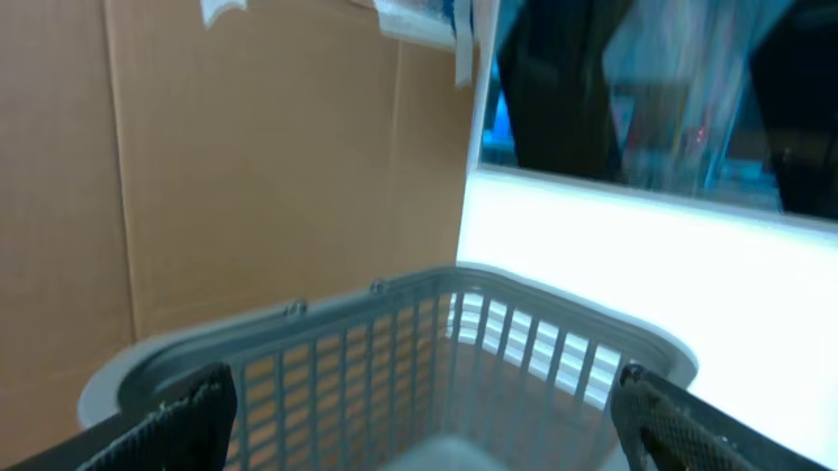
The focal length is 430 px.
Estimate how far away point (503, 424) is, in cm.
54.0
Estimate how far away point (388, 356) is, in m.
0.489
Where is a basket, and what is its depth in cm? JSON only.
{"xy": [443, 370], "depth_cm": 56.8}
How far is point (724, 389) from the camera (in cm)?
63.5
